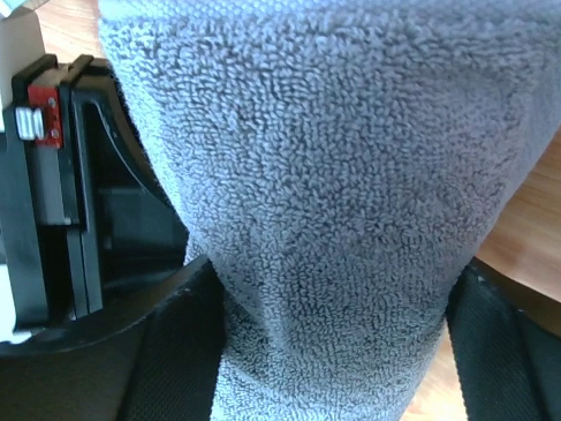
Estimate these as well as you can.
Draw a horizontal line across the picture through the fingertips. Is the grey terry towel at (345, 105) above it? yes
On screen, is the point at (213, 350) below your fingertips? yes
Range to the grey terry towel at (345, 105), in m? 0.083
